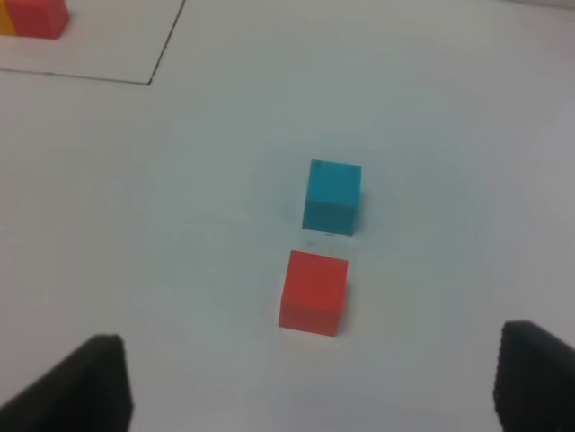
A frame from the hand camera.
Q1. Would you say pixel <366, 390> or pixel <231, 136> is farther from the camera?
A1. Looks like pixel <231, 136>.

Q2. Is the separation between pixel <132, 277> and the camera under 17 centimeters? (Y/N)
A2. N

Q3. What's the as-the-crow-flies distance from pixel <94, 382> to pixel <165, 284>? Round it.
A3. Straight line: 31 centimeters.

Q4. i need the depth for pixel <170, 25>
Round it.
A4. It's roughly 60 centimeters from the lens.

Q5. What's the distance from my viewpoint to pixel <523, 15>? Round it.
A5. Close to 64 centimeters.

